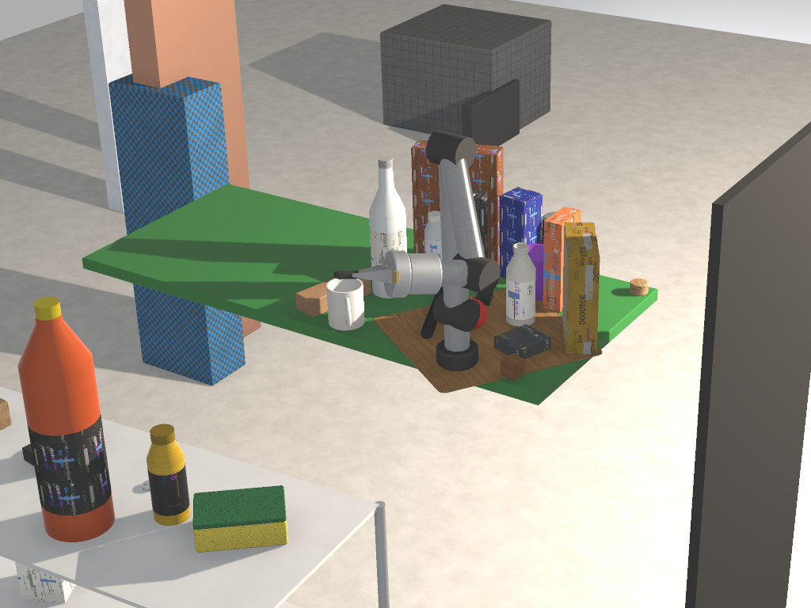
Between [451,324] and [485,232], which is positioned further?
[485,232]

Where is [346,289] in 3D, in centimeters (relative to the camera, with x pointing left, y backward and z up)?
(12.1, -308.6, 3.0)

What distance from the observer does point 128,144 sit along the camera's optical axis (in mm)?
4173

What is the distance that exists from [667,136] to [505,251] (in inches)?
120.48

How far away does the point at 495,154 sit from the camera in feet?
10.42

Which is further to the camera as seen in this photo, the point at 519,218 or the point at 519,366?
the point at 519,218

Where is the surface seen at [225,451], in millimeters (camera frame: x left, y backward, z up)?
(486, -4059, -399)

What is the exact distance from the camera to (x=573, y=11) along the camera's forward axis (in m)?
7.76

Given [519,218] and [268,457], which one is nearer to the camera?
[519,218]

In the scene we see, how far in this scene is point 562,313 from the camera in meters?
3.06

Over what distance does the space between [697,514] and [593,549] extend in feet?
3.13

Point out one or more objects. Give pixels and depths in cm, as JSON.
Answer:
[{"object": "cylinder", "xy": [638, 286], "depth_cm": 313.8}, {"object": "mug", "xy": [345, 304], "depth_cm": 299.7}]

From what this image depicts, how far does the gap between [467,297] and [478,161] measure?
45.8cm

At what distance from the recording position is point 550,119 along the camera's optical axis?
6.32 m

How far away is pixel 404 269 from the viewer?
2568mm

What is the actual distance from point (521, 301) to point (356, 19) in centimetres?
498.0

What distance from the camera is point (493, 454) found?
4.01 m

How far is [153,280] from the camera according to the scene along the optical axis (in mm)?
3295
